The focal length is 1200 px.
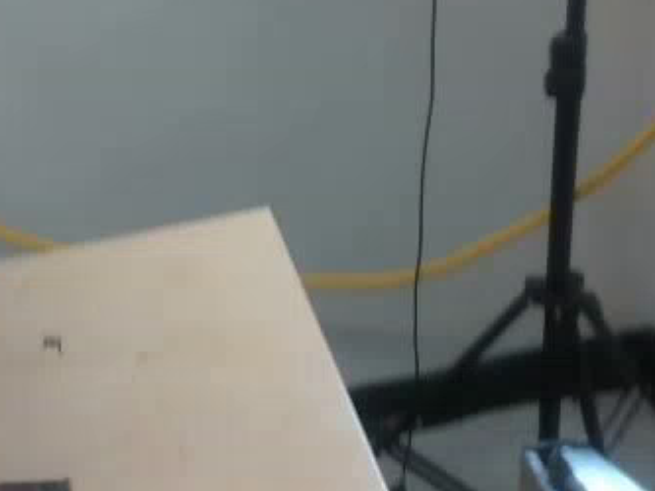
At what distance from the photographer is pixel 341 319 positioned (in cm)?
156.2

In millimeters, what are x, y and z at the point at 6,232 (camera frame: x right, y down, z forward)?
(-351, -14, 1306)

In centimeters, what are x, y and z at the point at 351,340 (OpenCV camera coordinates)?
(3.1, 12.7, 158.8)

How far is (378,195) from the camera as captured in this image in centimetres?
145.4

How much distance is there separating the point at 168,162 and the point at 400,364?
1.553 feet

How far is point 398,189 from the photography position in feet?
4.78

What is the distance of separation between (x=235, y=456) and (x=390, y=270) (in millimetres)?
884

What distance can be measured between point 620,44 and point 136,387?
92.3cm

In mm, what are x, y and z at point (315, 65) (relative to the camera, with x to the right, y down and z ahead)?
(-13, -198, 1330)

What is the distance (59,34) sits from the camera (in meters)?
1.22

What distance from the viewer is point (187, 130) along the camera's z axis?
132.4cm

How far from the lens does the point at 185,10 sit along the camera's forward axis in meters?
1.25

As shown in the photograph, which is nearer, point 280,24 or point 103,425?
point 103,425

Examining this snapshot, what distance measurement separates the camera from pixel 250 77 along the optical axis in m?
1.31

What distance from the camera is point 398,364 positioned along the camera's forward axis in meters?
1.62

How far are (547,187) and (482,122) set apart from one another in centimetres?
13.8

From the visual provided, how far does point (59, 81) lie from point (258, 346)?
0.62 meters

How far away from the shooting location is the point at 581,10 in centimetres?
110.4

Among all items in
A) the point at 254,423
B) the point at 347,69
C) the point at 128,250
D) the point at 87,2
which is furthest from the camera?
the point at 347,69

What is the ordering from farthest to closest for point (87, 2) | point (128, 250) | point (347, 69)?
point (347, 69)
point (87, 2)
point (128, 250)

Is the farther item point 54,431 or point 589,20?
point 589,20

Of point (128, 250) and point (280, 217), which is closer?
point (128, 250)

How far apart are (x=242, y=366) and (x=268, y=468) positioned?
8.8cm
